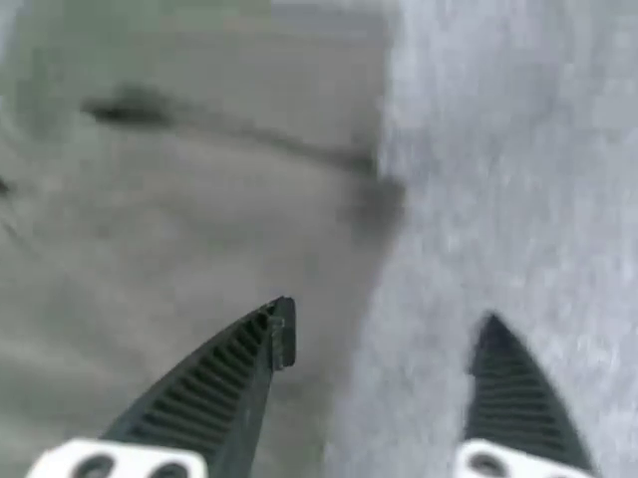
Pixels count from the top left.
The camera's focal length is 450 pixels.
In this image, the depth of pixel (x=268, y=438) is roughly 200 mm.
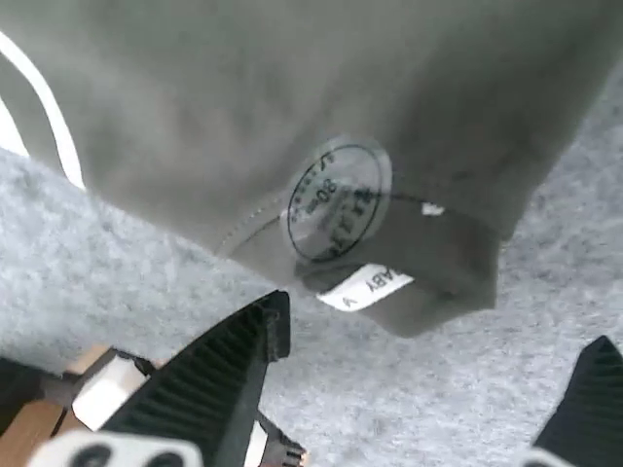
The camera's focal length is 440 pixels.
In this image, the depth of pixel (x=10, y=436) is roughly 267 mm.
